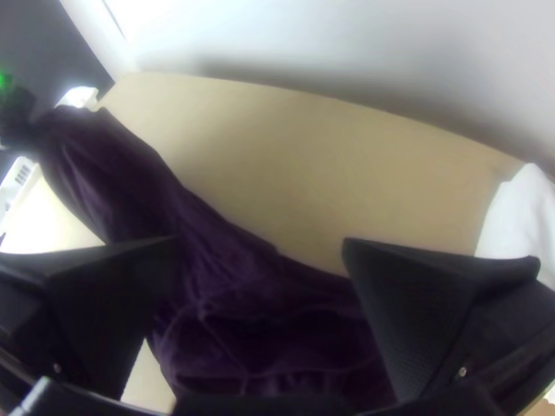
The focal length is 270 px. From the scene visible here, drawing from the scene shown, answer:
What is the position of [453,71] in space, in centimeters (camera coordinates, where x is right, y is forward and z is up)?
(34.4, 37.2, 24.6)

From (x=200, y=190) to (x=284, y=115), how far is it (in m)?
0.165

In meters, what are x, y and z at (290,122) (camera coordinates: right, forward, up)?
(0.020, 0.372, 0.123)

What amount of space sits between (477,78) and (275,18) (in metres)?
0.450

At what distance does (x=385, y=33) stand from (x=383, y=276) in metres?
0.497

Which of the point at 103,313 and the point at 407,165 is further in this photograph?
the point at 407,165

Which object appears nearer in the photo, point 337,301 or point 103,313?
point 103,313

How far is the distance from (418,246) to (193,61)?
870mm

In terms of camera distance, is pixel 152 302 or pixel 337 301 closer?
pixel 152 302

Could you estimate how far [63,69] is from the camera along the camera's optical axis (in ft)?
3.300

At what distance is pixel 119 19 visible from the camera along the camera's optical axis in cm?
73.1

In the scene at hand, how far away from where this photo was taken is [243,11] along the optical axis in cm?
50.0

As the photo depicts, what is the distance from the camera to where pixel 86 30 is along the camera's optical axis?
0.923 meters

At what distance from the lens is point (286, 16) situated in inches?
18.27

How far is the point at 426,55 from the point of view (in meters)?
0.381

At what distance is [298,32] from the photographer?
492mm

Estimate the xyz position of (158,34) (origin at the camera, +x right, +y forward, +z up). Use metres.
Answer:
(-0.424, 0.723, 0.611)

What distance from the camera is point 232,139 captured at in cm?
38.1

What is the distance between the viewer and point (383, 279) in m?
0.077

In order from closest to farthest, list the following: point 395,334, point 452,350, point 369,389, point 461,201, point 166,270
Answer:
1. point 452,350
2. point 395,334
3. point 166,270
4. point 369,389
5. point 461,201

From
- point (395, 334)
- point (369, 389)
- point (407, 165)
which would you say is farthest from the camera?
point (407, 165)

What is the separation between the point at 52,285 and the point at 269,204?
0.284 m

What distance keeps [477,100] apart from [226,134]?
0.497 m
